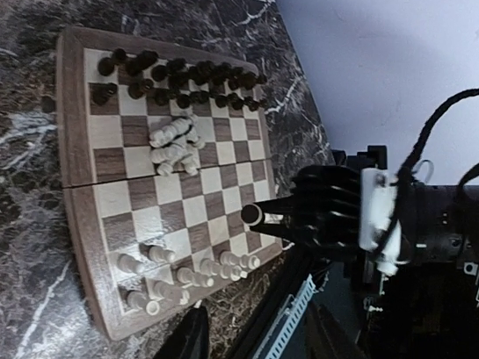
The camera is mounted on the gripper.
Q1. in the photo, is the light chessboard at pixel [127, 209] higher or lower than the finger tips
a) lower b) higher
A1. b

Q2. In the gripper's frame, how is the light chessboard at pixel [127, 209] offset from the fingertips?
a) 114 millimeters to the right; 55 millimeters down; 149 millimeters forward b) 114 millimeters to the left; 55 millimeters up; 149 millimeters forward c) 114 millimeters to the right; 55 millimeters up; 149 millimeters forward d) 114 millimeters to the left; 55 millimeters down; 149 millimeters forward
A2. d

